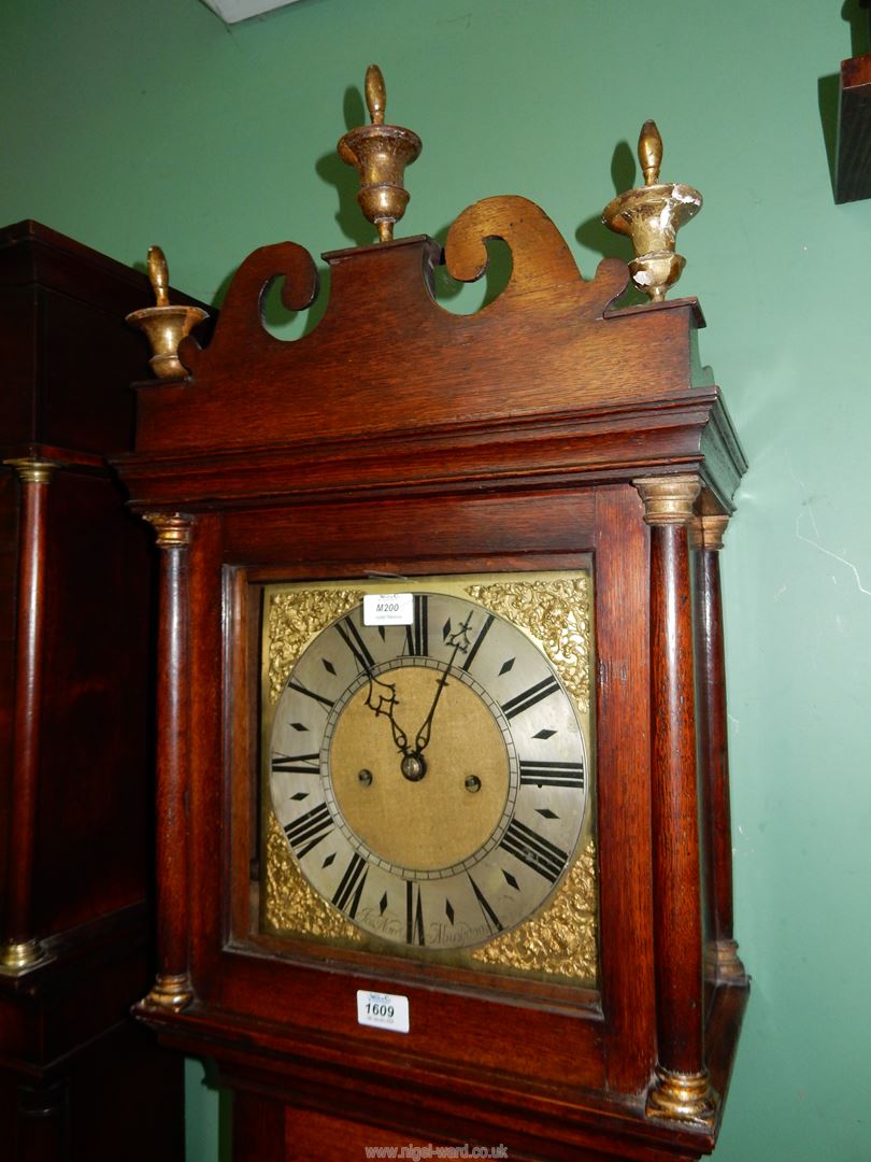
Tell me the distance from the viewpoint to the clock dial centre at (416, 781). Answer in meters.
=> Around 1.014 m
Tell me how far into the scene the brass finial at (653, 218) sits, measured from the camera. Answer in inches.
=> Around 36.8 in
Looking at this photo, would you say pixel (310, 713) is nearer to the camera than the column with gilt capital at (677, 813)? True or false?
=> False
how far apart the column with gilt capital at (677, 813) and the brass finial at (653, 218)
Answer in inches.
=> Around 17.2 in
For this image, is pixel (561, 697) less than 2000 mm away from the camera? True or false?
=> True
